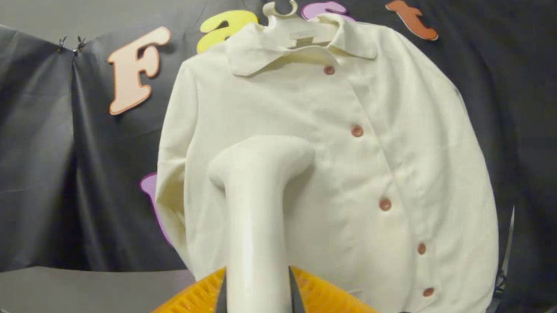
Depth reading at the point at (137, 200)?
Close to 0.617 m.
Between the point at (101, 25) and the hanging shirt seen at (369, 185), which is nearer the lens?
That's the hanging shirt seen at (369, 185).
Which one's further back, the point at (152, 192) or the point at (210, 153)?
The point at (152, 192) sits farther back.
